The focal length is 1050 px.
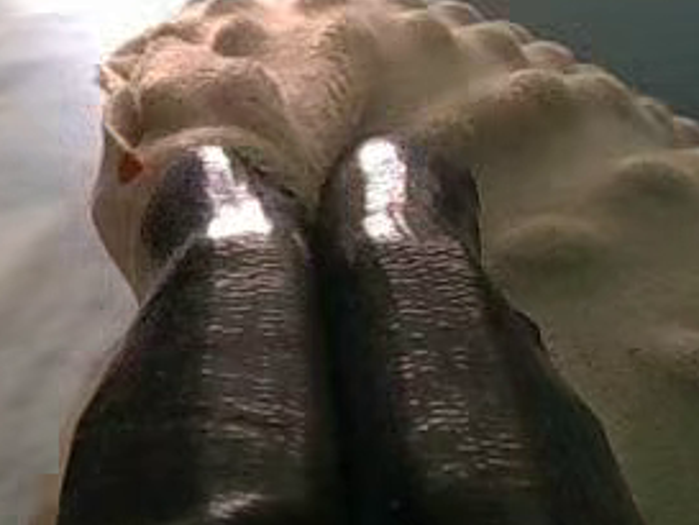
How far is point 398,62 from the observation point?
13.1 centimetres

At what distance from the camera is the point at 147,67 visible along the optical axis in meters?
0.12

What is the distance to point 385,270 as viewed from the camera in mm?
72

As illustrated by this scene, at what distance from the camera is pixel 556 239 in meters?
0.12

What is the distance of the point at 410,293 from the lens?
70 mm

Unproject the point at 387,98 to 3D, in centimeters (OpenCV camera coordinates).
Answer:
(0.5, -2.0, 12.6)

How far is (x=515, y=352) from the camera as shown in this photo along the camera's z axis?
0.07 metres

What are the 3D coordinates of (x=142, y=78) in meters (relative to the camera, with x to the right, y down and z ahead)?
(-0.024, -0.022, 0.119)

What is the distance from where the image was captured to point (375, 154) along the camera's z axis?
90mm

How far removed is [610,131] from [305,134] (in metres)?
0.04

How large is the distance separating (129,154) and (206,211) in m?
0.04

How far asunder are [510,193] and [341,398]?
0.06m

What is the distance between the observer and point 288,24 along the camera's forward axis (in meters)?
0.14

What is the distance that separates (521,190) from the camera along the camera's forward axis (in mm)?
124

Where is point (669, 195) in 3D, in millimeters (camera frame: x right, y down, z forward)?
(36, -8, 123)

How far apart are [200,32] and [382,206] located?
0.06 m
